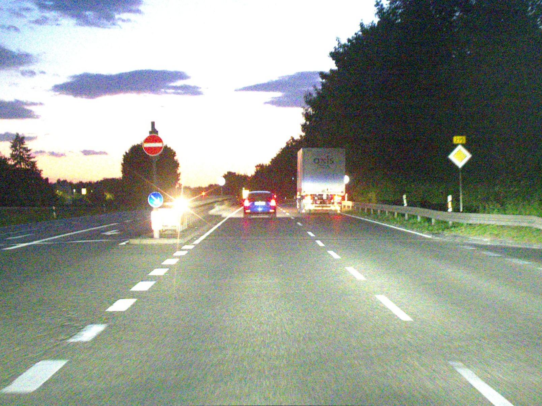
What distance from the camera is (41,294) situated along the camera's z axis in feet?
60.5

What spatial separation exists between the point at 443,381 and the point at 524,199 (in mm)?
31873

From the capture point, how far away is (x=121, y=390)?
9.41 meters

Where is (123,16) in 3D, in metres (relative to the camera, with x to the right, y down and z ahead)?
(-4.09, -5.13, 32.05)

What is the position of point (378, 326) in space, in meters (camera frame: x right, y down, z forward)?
(1.27, 1.46, 13.77)

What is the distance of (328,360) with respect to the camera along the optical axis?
11.0 metres

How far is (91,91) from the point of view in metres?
32.1

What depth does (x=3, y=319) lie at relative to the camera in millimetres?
14756

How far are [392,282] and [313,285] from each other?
1.59m

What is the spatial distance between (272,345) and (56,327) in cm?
304

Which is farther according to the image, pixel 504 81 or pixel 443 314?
pixel 504 81

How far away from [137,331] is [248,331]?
50.3 inches

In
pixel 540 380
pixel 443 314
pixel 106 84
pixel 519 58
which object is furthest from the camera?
pixel 519 58

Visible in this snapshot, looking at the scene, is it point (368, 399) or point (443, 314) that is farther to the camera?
point (443, 314)

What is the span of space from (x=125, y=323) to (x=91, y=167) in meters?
18.7

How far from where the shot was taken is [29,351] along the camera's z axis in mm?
11691

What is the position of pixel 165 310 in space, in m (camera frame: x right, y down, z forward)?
(-1.43, 1.45, 15.75)

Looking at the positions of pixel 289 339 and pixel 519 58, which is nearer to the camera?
pixel 289 339

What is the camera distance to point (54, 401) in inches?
352

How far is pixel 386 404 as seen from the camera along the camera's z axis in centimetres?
885

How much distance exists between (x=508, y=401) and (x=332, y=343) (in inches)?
139

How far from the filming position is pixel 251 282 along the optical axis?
67.5ft

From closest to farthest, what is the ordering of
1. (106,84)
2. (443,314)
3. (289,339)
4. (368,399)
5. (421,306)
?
1. (368,399)
2. (289,339)
3. (443,314)
4. (421,306)
5. (106,84)
